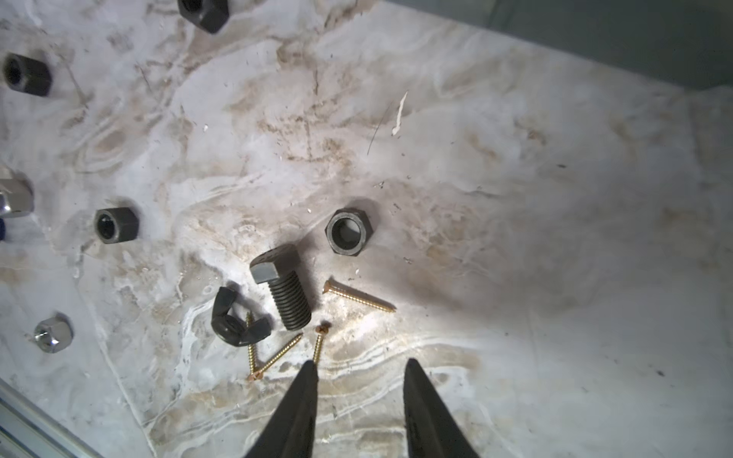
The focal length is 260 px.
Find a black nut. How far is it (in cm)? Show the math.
Pixel: (349, 231)
Edges: (335, 252), (361, 210)
Apparent size = sqrt((361 - 335)**2 + (252 - 210)**2) = 49 px
Actual size ~ 2.3 cm
Depth = focal length * actual size / apparent size = 260 * 2.3 / 49 = 12.2 cm
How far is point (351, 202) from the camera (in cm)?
13.4
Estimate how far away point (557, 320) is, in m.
0.119
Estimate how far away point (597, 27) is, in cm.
10.2
